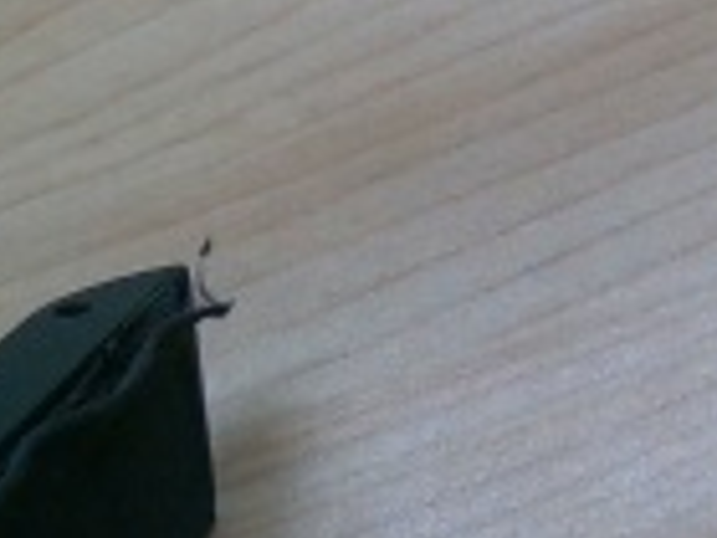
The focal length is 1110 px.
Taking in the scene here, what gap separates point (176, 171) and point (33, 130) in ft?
0.059

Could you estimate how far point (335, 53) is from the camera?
0.130 m

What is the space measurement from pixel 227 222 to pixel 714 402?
5.4 centimetres

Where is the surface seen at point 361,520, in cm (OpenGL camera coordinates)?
(0.1, -2.3, -10.4)

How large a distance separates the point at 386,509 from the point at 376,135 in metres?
0.042

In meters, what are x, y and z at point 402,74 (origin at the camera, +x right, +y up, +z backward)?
(0.005, 0.022, -0.127)

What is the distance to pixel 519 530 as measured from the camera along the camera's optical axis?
10.1cm

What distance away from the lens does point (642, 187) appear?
0.378 feet

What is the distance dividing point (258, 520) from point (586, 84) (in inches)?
2.30

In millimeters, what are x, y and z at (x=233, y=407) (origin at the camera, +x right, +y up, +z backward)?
(-12, -14, -112)

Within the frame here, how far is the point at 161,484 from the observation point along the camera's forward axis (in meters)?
0.085

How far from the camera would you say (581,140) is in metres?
0.119

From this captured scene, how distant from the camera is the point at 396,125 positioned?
12.4 cm

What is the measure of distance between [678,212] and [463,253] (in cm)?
2.3

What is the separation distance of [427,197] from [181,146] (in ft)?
0.093

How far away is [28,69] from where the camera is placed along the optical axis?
5.34 inches

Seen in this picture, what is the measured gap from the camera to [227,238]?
0.121 metres

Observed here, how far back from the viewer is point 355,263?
0.117 m
